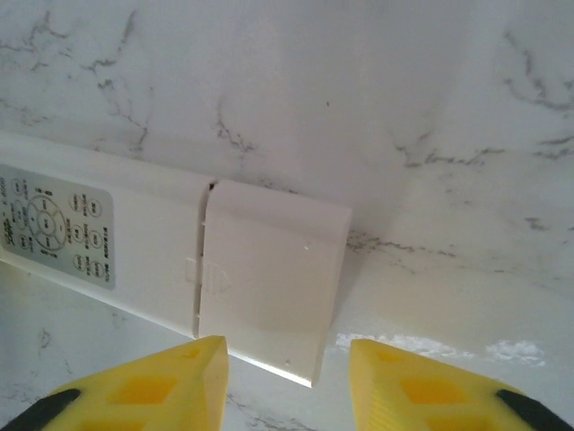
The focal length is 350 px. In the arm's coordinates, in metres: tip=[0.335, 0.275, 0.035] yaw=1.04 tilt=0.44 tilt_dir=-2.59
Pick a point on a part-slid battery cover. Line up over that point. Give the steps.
Part-slid battery cover: pixel (269, 269)
Spot straight below the gripper: (297, 342)
Gap right in the image ≈ -0.008 m
Gap up in the image ≈ 0.021 m
Image right, in the arm's axes = (cos(yaw), sin(yaw)) = (cos(1.04), sin(1.04)) = (0.506, 0.862)
Image up, in the arm's axes = (-sin(yaw), cos(yaw)) = (-0.862, 0.506)
Move = gap right * image right + gap up * image up = -0.008 * (0.506, 0.862) + 0.021 * (-0.862, 0.506) = (-0.022, 0.004) m
Target = tip + move = (0.335, 0.275) + (-0.022, 0.004) = (0.313, 0.279) m
Length of the move = sqrt((-0.022)^2 + 0.004^2) = 0.022 m
Lined up to begin with (within 0.02 m)? 0.022 >= 0.02, so no
